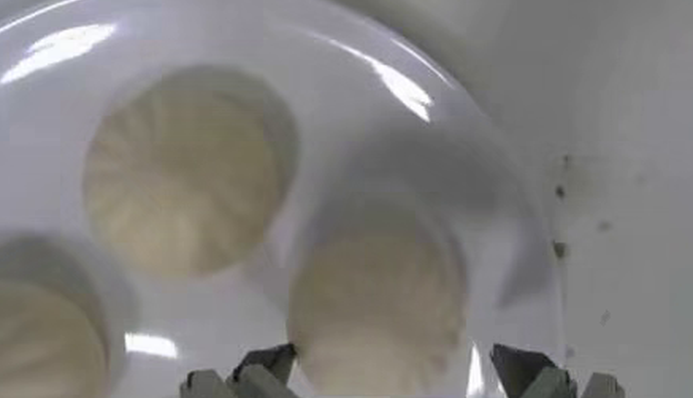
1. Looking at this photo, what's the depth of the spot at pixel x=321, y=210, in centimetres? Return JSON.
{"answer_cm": 24.5}
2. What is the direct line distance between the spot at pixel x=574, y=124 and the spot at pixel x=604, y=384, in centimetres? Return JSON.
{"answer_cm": 14.5}
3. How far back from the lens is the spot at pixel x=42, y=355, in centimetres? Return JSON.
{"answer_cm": 21.1}
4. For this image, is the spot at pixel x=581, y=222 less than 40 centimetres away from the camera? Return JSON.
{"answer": true}
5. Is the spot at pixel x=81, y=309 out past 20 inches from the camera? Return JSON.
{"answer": false}
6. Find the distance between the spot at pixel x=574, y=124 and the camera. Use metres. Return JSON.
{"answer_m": 0.263}
